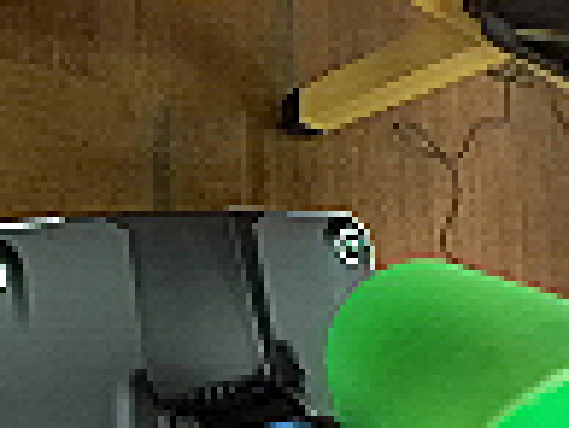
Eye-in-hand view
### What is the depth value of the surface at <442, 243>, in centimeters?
142.7 centimeters.

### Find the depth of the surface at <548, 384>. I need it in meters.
0.122 meters.

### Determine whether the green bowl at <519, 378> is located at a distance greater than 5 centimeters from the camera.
Yes.

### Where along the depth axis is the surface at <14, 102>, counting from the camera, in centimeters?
83.2 centimeters.

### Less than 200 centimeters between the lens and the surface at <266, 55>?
Yes.

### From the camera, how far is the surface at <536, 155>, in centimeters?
173.7 centimeters.

